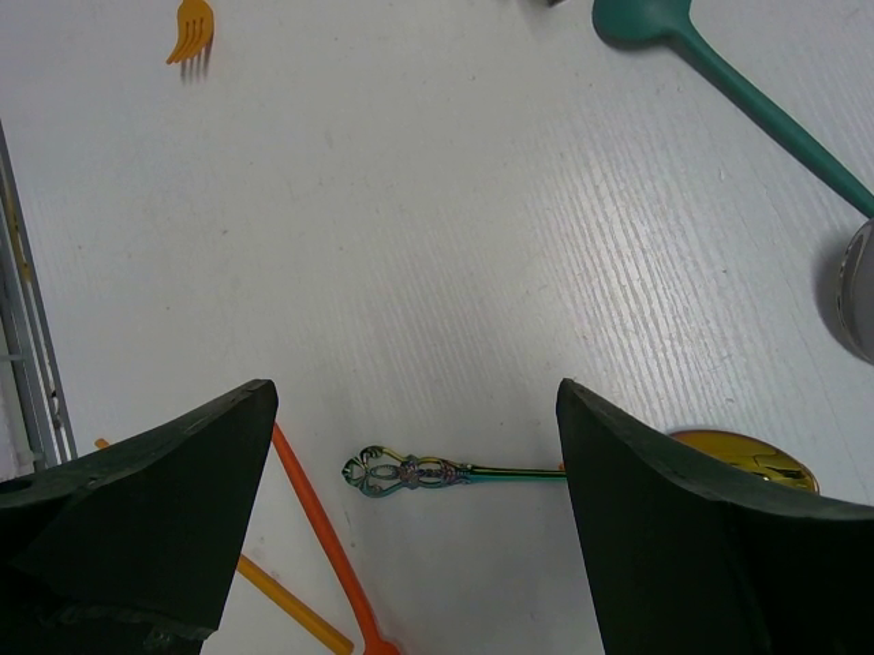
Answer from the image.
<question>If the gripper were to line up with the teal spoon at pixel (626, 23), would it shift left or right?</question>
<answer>right</answer>
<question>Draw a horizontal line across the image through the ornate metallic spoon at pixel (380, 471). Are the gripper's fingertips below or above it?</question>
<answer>above</answer>
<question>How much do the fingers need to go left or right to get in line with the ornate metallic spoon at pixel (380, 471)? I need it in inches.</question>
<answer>0.9 to the left</answer>
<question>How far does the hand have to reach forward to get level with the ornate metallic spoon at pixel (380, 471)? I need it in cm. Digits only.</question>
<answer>3.5</answer>
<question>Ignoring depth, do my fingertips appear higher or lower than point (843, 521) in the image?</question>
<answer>higher</answer>
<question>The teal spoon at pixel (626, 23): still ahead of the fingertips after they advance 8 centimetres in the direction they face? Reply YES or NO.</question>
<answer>YES</answer>
